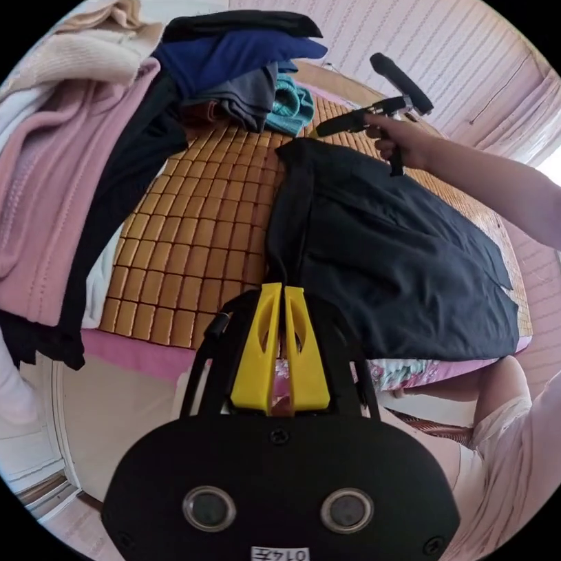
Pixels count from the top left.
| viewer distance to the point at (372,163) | 38.6 centimeters |
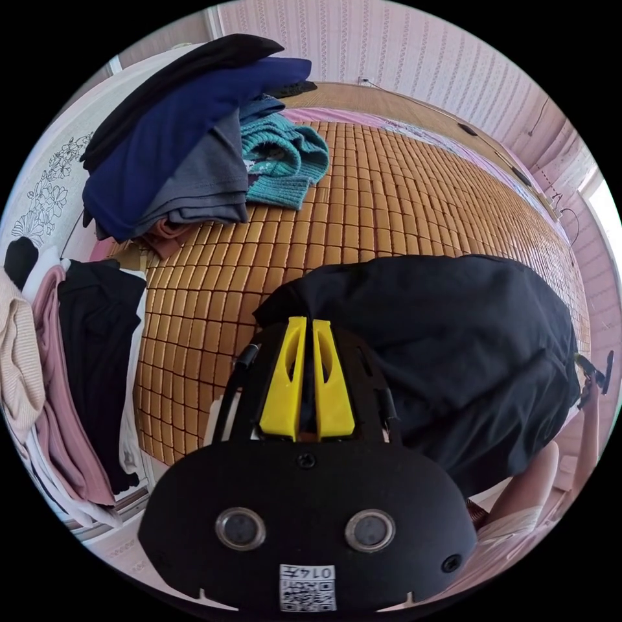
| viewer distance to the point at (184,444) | 21.2 centimeters |
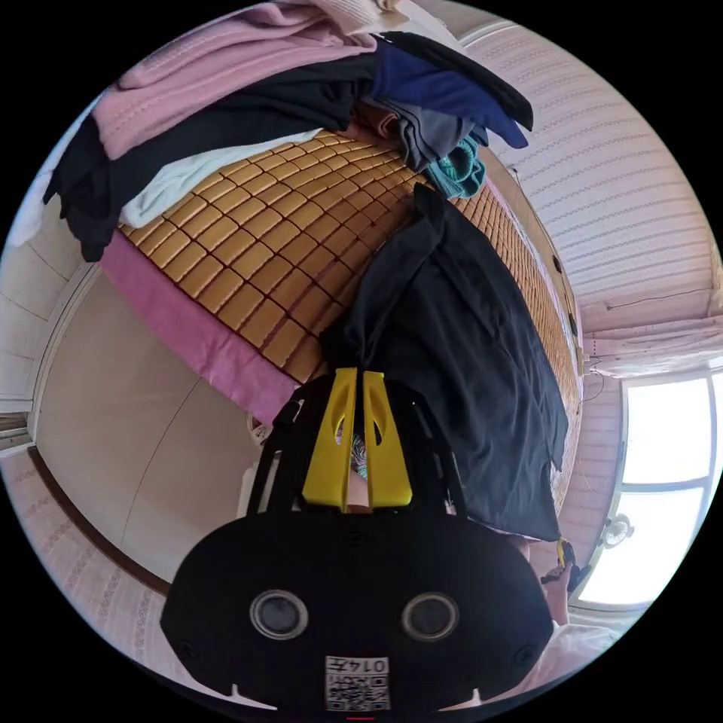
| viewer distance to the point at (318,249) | 22.3 centimeters |
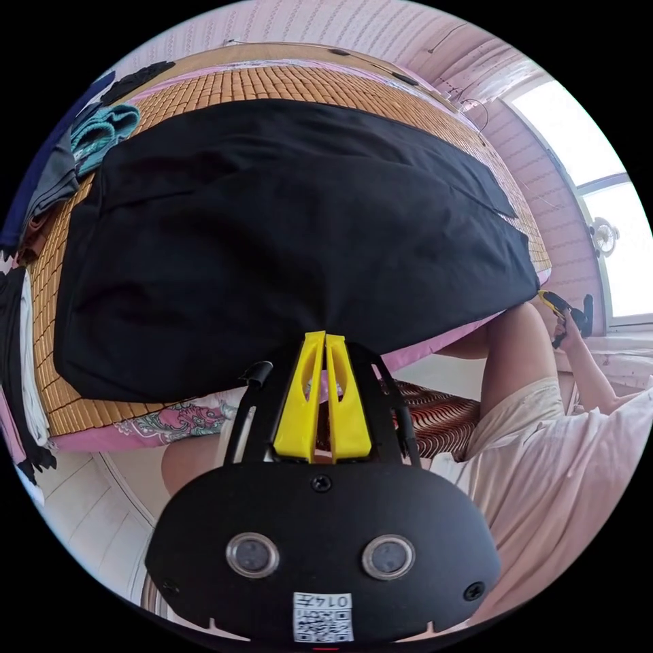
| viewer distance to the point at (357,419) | 7.1 centimeters |
